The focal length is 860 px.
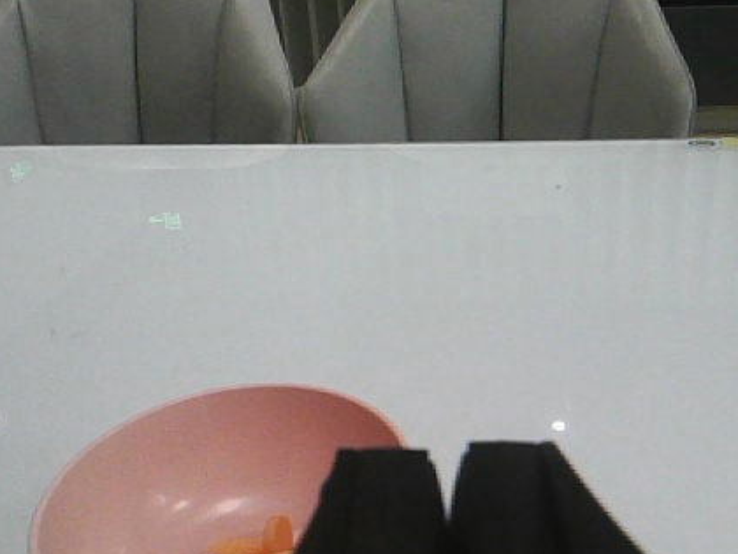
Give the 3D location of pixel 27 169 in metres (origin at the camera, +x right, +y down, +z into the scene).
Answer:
(-0.335, -0.106, 0.885)

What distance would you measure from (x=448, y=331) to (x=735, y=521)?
209 mm

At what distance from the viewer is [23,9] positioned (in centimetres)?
115.0

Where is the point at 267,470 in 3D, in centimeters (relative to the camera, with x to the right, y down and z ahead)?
(-4.5, 8.7, 39.2)

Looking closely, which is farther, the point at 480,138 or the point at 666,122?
the point at 480,138

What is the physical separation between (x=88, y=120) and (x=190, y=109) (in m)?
0.140

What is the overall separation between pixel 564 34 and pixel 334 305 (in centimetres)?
63.1

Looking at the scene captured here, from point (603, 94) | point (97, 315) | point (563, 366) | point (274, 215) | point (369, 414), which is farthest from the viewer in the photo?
point (603, 94)

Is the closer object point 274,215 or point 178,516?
point 178,516

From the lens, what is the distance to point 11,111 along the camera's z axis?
3.775 feet

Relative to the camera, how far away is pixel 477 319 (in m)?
0.537

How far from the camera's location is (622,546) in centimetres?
8.6

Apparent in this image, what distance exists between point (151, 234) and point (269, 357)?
23.4cm

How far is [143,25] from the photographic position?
1.167m

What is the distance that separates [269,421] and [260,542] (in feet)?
0.170

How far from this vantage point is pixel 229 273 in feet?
2.061

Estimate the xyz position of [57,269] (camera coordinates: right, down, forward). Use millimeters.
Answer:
(-227, -5, 655)

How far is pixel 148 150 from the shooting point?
0.910 m

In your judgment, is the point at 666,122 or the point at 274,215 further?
the point at 666,122

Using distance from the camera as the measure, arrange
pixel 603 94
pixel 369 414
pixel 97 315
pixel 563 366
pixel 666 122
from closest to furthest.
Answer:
1. pixel 369 414
2. pixel 563 366
3. pixel 97 315
4. pixel 666 122
5. pixel 603 94

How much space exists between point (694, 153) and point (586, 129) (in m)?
0.290

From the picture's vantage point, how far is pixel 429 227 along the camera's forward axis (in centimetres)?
67.1

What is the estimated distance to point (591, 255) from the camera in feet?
1.979
